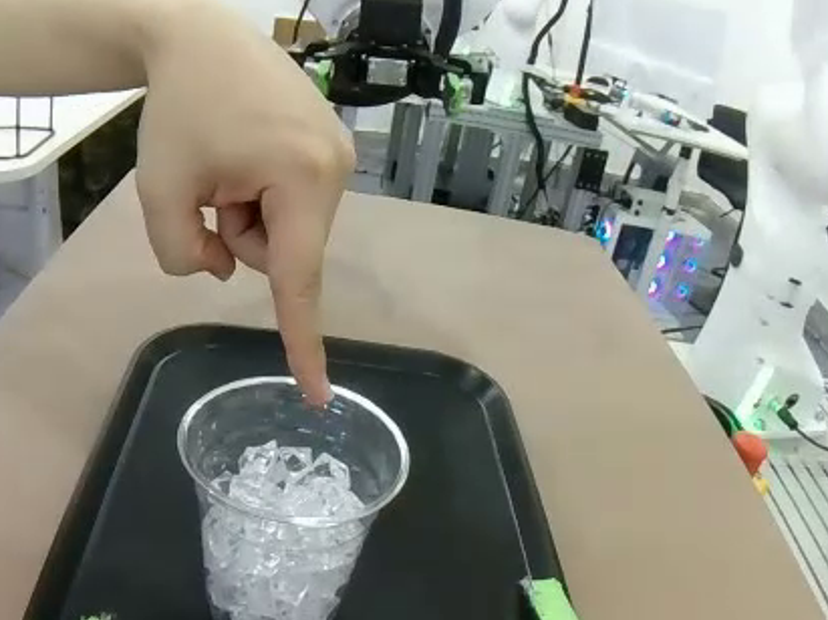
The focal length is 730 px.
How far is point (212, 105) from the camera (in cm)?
27.1
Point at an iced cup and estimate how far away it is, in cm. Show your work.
Position in the image: (295, 478)
Edges: (203, 530), (398, 490)
Size in pixels = √((398 − 203)² + (530 − 490)²) = 199 px
True size ≈ 8.2 cm
Depth = focal length × true size / size in pixels = 730 × 8.2 / 199 = 30.1 cm
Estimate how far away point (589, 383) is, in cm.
57.9
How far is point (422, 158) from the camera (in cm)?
247.5
